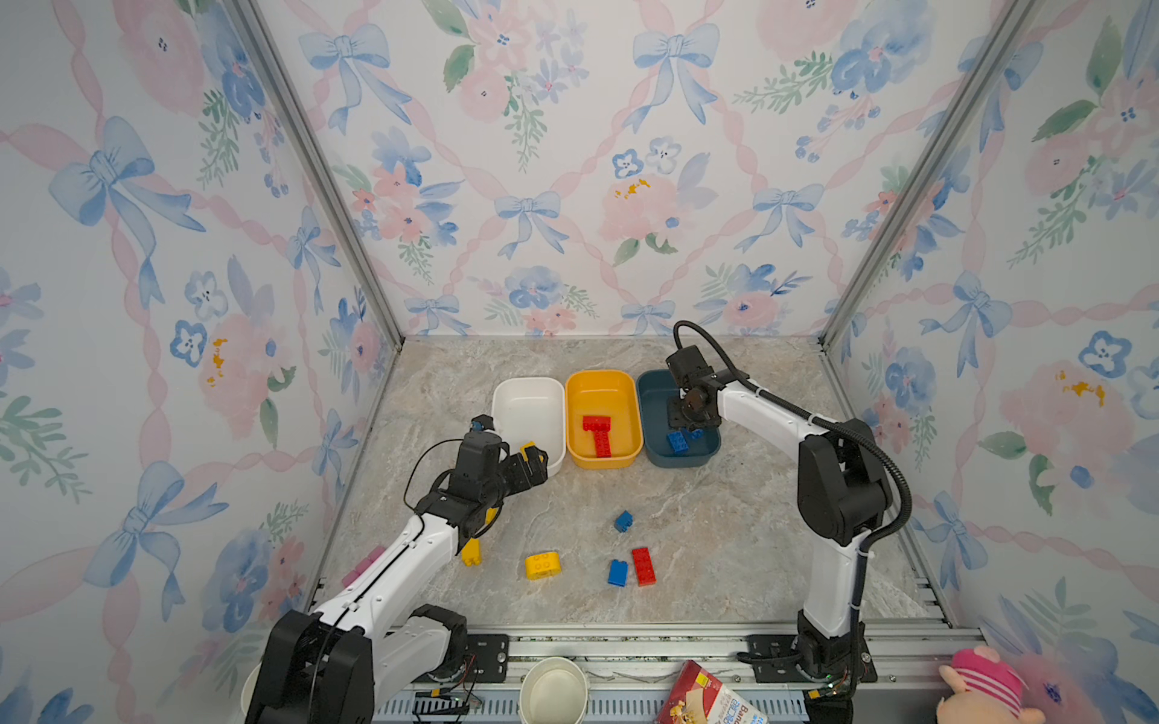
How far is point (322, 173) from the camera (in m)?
0.885
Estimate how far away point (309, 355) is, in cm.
88.5
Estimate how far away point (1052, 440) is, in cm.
64.9
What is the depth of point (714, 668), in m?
0.752
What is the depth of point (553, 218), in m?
1.000
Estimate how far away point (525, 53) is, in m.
0.769
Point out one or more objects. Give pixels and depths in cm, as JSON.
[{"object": "red lego brick", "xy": [590, 423], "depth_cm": 102.2}, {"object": "aluminium front rail", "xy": [623, 665], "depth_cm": 75.6}, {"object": "small blue lego brick", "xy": [625, 519], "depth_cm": 89.0}, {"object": "blue lego brick", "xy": [617, 576], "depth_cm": 83.6}, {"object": "pink plush toy", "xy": [983, 679], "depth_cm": 68.3}, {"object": "large yellow lego brick", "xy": [545, 565], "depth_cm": 82.1}]
